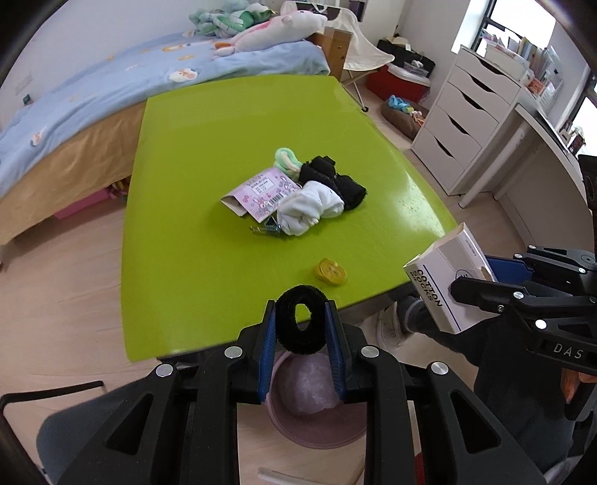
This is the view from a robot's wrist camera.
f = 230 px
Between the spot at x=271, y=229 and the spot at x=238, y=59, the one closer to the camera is the spot at x=271, y=229.
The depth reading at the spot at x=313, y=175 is 249 mm.
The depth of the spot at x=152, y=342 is 170 mm.
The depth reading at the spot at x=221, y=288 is 205 mm.
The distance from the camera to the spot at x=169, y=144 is 295 mm.
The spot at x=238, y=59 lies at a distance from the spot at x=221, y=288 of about 600 mm.
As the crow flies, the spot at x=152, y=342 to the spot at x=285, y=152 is 248 mm.
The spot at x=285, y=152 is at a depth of 251 mm.
